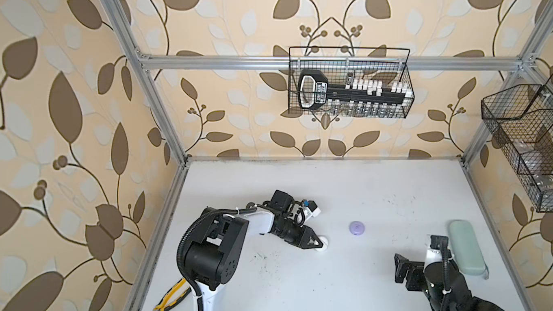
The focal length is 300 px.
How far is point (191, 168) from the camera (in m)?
1.214
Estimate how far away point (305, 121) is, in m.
1.128
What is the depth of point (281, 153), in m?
1.237
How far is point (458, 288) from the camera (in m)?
0.561
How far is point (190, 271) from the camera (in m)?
0.560
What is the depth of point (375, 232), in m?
1.006
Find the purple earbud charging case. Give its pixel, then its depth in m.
(356, 228), 1.000 m
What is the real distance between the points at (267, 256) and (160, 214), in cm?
46.7
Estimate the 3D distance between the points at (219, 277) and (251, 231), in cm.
14.5
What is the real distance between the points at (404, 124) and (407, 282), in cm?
64.9
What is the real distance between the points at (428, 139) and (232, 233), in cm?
92.4
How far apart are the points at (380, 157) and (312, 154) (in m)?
0.284
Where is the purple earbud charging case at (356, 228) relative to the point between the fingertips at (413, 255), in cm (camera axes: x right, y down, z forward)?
-11.5, -4.6, 20.9
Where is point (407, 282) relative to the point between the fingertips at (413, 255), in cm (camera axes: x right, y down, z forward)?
-4.7, 4.2, -9.0
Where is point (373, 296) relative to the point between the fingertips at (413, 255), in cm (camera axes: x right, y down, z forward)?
-8.6, 14.1, 9.2
